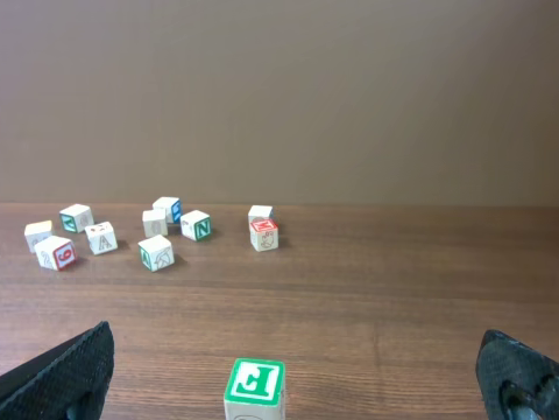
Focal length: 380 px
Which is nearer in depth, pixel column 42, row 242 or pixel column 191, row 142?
Pixel column 42, row 242.
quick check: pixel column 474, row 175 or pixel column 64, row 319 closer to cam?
Pixel column 64, row 319.
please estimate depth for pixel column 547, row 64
21 inches.
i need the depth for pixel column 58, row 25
21 inches.
